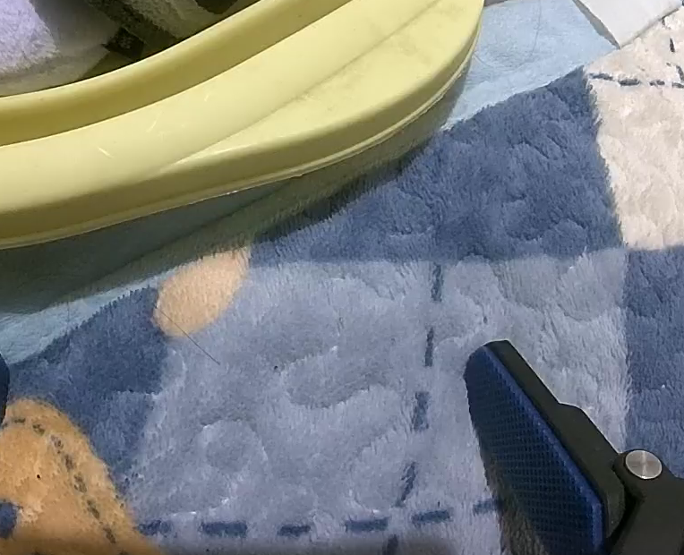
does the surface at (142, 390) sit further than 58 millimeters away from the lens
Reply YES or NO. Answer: YES.
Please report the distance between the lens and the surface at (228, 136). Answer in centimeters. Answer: Its depth is about 9.6 centimeters.
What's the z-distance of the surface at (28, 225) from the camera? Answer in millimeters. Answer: Roughly 86 millimeters.
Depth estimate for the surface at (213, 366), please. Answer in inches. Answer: The depth is 4.2 inches.
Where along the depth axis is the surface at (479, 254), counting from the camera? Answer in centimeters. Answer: 12.6 centimeters.
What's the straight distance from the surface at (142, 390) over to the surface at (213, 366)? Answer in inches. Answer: Roughly 0.6 inches in a straight line.
